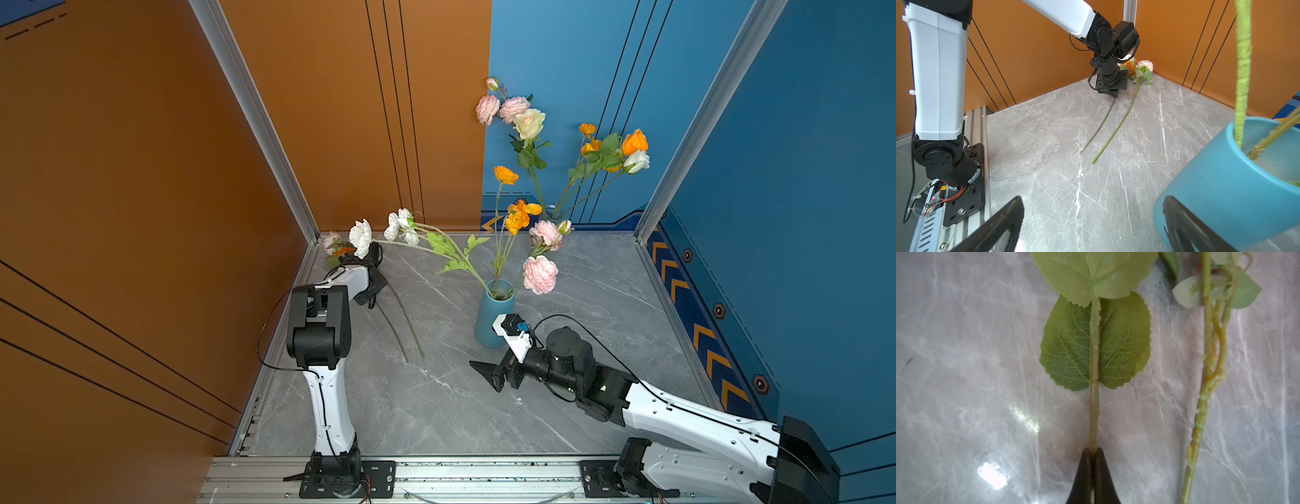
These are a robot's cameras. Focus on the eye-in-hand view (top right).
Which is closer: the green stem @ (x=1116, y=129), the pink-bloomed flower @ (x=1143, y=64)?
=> green stem
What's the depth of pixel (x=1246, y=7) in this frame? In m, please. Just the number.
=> 0.09
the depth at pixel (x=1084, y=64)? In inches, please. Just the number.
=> 28
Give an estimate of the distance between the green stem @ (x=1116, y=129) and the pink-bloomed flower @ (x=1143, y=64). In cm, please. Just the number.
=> 36
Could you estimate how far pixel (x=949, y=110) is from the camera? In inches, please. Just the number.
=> 9
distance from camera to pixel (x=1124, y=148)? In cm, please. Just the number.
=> 38
